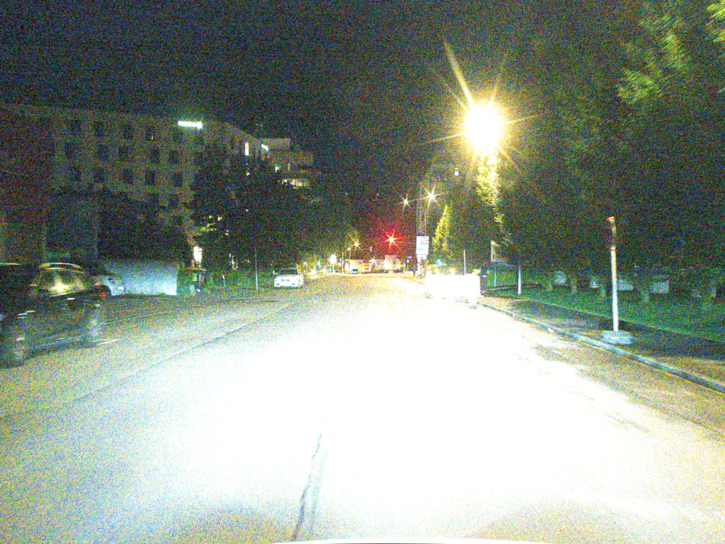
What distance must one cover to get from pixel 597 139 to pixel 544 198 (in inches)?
193

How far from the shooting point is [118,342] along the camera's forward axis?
14120mm

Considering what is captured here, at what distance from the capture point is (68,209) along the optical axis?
39.1 metres

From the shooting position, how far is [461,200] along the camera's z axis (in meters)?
58.4

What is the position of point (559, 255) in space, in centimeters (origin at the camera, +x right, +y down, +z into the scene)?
(781, -62, 2878)

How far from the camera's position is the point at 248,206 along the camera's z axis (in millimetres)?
56855

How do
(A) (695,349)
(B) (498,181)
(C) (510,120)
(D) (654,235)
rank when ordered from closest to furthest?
1. (A) (695,349)
2. (D) (654,235)
3. (C) (510,120)
4. (B) (498,181)

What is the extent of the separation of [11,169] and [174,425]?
1050 inches

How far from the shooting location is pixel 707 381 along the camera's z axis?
10214 mm

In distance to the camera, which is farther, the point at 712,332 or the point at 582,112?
the point at 582,112

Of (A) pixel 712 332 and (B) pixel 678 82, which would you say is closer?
(B) pixel 678 82

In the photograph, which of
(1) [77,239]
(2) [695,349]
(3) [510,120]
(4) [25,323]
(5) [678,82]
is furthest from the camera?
(1) [77,239]

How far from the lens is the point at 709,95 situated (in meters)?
15.1

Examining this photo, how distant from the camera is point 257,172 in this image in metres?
57.2

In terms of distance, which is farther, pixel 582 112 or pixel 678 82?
pixel 582 112

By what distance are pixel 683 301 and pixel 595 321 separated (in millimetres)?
5559

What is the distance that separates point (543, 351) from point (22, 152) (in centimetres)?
2542

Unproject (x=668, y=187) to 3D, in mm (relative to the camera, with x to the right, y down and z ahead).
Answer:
(6690, -1750, 15817)

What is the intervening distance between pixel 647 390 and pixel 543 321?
37.4 feet

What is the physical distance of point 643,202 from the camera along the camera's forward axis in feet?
55.4

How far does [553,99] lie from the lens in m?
24.4

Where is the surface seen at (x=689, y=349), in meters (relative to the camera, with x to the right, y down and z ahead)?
(5.91, 1.33, 13.06)

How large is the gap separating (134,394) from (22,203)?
25444 millimetres
